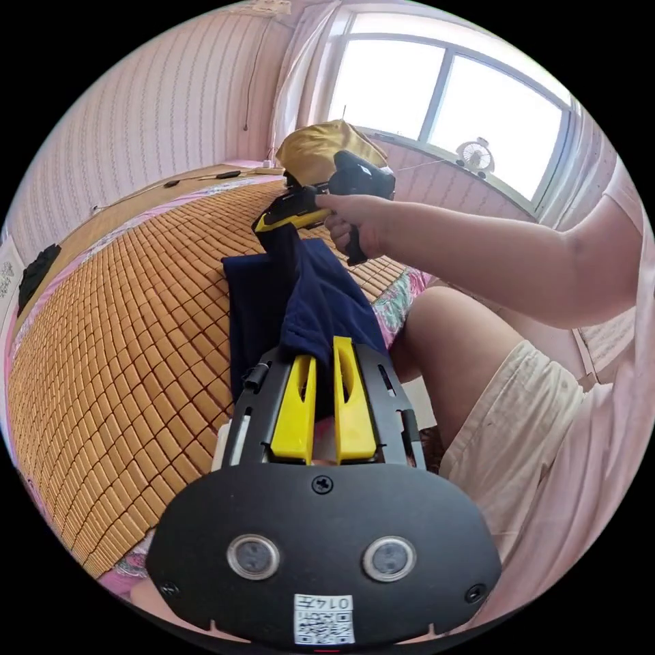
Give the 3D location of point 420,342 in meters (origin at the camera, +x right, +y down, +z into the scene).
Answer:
(0.184, 0.017, 0.361)

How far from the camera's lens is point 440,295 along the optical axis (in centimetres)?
36.6

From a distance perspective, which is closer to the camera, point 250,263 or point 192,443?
point 192,443

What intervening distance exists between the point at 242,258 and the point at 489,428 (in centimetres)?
50.7

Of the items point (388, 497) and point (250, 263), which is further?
point (250, 263)

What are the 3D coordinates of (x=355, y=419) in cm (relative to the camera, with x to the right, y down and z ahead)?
(1.0, 3.4, 7.1)

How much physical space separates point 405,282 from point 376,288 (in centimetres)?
11.1

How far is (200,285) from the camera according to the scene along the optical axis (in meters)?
0.338

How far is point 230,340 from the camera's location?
0.274 metres

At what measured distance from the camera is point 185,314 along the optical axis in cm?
29.2

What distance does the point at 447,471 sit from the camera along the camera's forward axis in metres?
0.196

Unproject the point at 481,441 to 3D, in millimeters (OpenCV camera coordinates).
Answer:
(191, 135, 173)

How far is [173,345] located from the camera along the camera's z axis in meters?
0.251

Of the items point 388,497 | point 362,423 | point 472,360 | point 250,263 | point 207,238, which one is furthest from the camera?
point 207,238

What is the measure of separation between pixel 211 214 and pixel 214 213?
0.013 metres

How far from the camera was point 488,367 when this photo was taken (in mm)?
217

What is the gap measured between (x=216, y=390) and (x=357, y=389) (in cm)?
22.6

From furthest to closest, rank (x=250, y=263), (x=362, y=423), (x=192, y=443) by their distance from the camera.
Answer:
(x=250, y=263) → (x=192, y=443) → (x=362, y=423)

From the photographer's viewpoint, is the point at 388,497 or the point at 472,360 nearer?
the point at 388,497

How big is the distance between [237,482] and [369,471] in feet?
0.131

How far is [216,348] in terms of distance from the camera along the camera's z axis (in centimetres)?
26.6

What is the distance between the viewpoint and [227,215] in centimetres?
54.4

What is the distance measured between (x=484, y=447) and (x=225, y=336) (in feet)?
1.313
